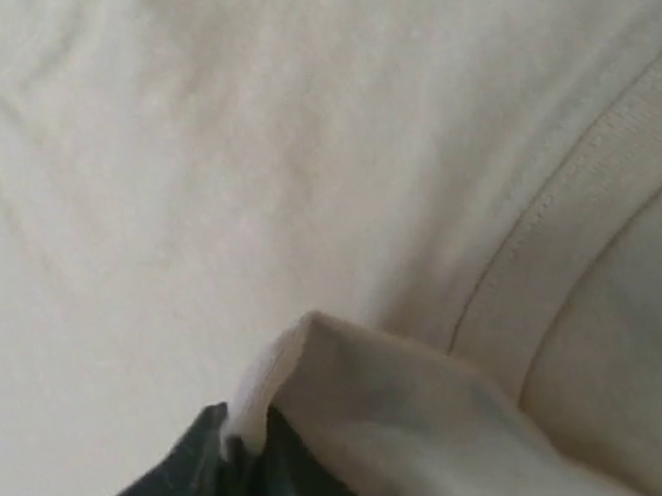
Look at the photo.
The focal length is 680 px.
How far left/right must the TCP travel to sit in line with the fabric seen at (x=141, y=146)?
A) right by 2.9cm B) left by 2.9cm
B

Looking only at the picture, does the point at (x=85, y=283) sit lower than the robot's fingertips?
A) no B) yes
A

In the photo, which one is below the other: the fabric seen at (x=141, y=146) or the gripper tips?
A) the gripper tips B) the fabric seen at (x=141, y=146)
A

